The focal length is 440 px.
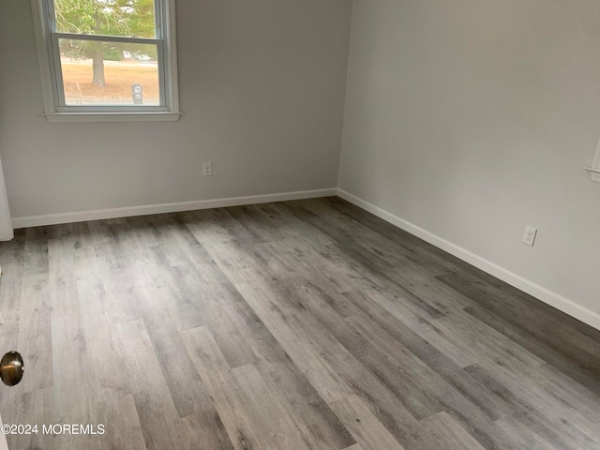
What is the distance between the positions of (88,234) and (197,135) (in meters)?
1.19

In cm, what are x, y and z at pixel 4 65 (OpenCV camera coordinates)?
(-200, -108, 300)

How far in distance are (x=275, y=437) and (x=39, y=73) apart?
115 inches

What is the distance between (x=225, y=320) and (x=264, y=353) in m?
0.35

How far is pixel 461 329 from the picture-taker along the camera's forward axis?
2.38 m

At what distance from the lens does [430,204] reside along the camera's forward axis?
349 cm

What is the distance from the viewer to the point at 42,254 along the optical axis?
9.73 feet

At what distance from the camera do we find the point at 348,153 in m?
4.39

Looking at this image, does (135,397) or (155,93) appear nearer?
(135,397)

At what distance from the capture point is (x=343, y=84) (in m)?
4.27

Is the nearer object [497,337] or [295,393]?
[295,393]

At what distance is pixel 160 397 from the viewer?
5.87ft

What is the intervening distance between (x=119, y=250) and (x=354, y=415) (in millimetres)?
2065

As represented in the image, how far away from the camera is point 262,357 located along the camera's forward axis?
2.07 m

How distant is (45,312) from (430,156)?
2764 millimetres

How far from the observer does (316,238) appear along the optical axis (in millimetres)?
3498

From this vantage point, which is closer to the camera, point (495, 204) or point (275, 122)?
point (495, 204)

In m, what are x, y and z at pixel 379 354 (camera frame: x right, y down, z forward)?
(0.38, 0.63, 2.13)

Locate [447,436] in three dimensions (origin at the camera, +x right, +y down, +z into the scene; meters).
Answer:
(0.56, 0.80, 1.68)

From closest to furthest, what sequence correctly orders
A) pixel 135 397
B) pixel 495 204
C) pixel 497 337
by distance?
pixel 135 397 < pixel 497 337 < pixel 495 204

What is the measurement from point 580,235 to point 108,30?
343 cm

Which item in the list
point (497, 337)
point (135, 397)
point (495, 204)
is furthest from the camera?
point (495, 204)

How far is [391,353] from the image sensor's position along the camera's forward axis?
7.04 feet
